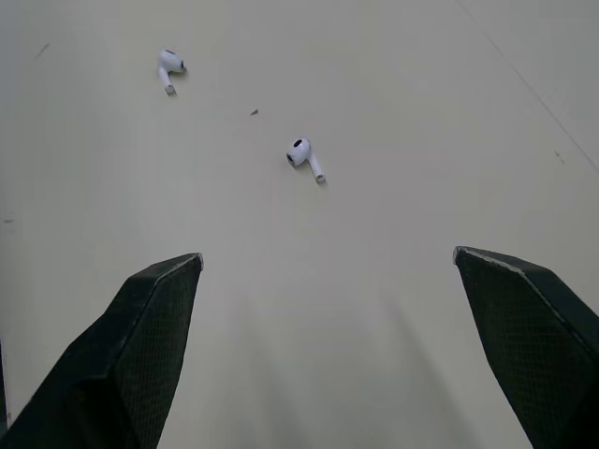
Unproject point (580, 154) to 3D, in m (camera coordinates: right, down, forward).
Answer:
(0.203, -0.051, 0.263)

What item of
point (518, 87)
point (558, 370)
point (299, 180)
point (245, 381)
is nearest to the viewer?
point (558, 370)

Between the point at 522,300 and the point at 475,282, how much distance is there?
2.0 cm

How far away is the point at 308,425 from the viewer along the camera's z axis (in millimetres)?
158

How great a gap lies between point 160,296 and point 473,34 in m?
0.34

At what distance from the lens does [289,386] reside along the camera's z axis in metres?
0.16

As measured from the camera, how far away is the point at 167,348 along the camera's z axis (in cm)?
7.6

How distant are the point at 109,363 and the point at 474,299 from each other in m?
0.08

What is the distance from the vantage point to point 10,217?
19.8 centimetres

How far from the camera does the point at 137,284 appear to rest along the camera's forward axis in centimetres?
7.4

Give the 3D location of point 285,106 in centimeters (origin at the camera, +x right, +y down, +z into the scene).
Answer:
(-1.0, -8.2, 25.0)

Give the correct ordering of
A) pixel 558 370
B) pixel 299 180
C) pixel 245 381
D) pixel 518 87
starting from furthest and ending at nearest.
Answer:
pixel 518 87 → pixel 299 180 → pixel 245 381 → pixel 558 370

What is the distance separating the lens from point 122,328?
6.3 centimetres

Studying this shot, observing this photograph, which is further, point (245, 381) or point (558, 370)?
point (245, 381)

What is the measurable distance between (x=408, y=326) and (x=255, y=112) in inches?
6.45

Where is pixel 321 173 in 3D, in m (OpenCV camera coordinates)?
(0.012, -0.032, 0.225)

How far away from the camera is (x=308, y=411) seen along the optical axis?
0.16 meters

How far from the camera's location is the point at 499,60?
29.6 cm

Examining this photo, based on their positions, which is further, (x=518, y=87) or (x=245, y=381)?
(x=518, y=87)

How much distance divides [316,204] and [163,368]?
0.514 ft

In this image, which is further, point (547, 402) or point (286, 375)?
point (286, 375)

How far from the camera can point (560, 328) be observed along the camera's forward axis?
6.3 centimetres

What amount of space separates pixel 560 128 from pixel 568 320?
0.27m
